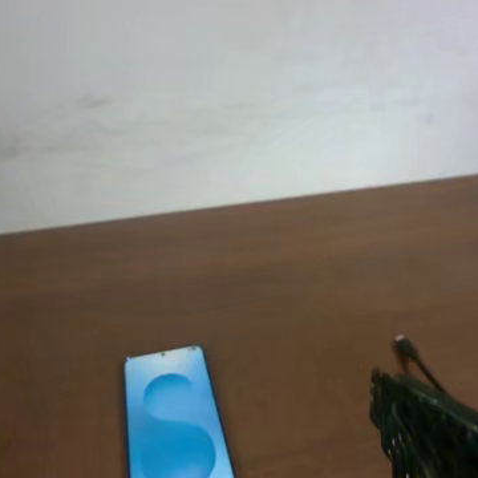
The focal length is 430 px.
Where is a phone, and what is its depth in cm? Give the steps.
Position in the image: (175, 433)
Endpoints: (127, 416), (216, 411)
Apparent size = √((216 − 127)² + (416 − 411)²) = 89 px
Real size ≈ 7.2 cm
Depth = focal length × real size / apparent size = 430 × 7.2 / 89 = 34.8 cm
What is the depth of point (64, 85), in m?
0.520
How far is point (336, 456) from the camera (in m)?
0.311
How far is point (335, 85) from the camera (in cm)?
55.4
